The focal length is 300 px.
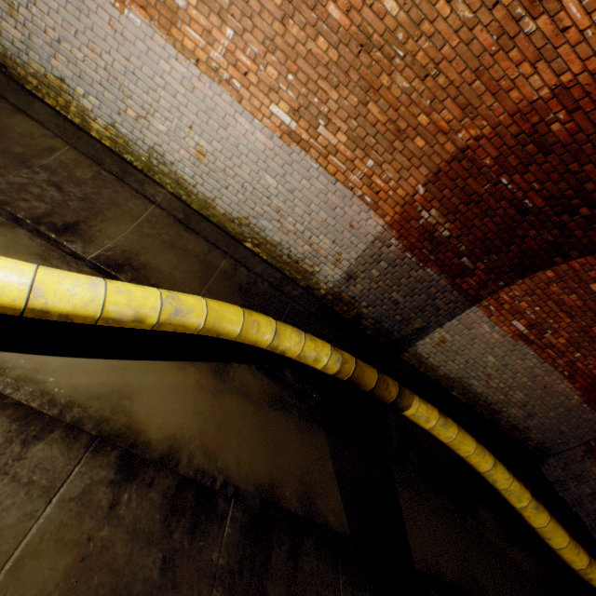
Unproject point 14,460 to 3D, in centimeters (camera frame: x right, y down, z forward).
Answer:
(-187, 107, 196)

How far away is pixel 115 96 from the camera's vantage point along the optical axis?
3.84 meters

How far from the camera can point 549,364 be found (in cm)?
544

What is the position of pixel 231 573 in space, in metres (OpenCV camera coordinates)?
(-0.51, 2.09, 2.26)

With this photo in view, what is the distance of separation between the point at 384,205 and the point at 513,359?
12.7 ft

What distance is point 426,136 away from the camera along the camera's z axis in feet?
11.9

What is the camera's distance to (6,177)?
3.44 m

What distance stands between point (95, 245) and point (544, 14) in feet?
16.1

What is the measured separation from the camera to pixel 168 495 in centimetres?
237

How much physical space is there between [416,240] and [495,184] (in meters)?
1.15

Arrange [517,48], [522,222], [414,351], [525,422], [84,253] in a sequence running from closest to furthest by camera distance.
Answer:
[517,48] → [84,253] → [522,222] → [414,351] → [525,422]

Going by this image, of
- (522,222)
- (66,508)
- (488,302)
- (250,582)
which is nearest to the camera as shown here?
(66,508)

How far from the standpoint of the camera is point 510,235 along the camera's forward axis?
417 centimetres

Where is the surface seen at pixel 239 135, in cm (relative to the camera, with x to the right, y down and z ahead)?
(-77, -215, 394)

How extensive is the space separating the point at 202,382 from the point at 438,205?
12.6 ft

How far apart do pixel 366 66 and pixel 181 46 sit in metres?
2.18

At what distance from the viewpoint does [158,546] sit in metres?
2.11

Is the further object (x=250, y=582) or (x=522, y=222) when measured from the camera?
(x=522, y=222)

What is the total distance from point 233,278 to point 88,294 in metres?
2.28

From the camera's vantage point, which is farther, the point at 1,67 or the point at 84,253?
the point at 1,67

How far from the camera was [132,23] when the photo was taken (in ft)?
11.3

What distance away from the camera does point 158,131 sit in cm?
402
